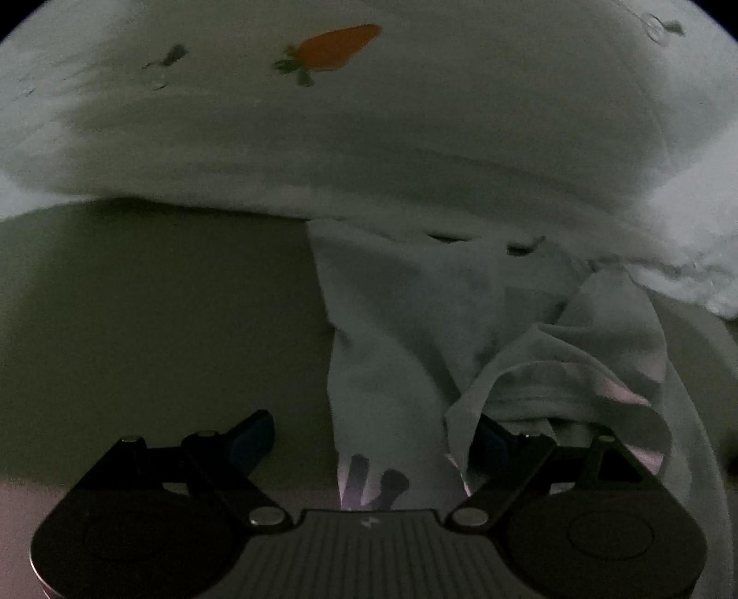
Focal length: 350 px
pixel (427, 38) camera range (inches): 7
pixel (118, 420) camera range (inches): 5
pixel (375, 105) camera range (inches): 8
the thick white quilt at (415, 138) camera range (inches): 9
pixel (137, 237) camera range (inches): 10
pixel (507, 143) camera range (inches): 9
